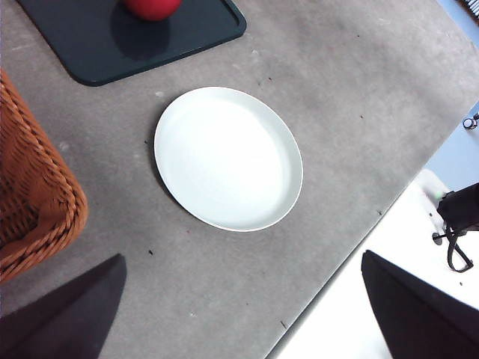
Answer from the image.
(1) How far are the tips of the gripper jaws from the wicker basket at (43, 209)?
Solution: Roughly 23.8 cm
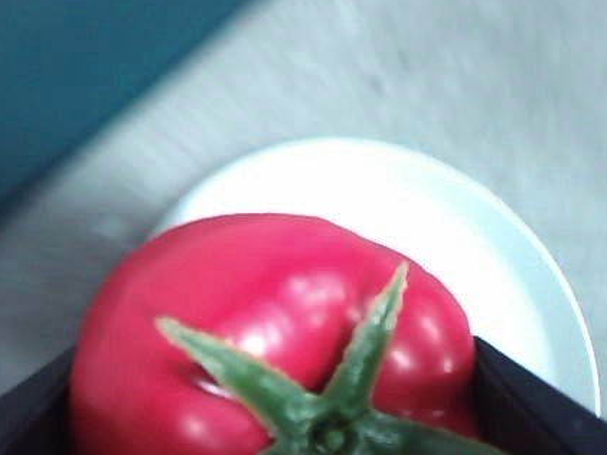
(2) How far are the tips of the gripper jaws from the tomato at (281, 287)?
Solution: Roughly 3.4 cm
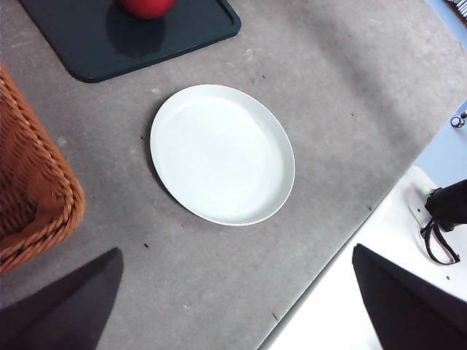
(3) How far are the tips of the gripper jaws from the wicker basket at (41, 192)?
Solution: Roughly 23.6 cm
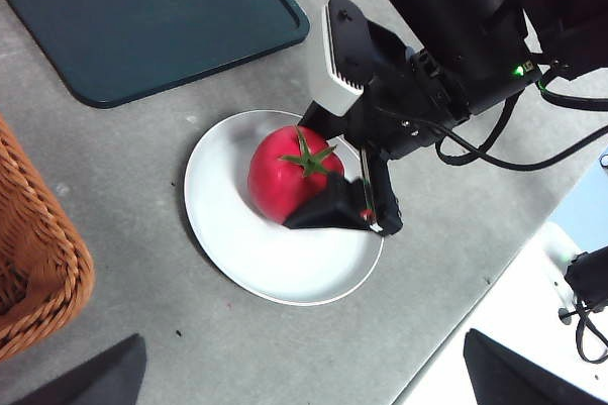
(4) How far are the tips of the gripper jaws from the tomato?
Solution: Roughly 23.3 cm
